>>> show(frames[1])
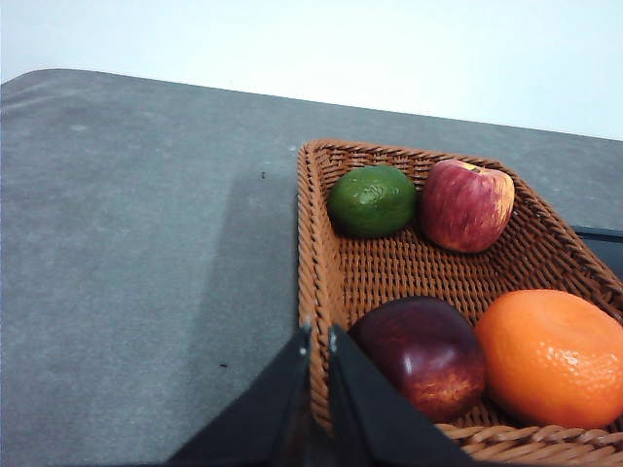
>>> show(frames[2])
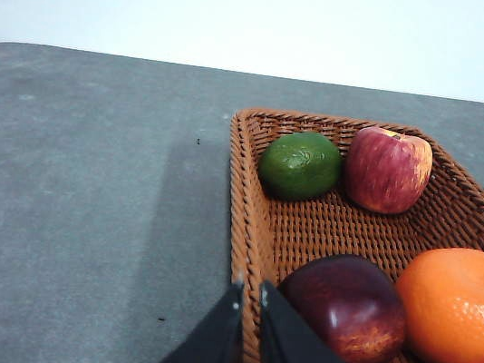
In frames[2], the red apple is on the right.
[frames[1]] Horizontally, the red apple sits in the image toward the right.
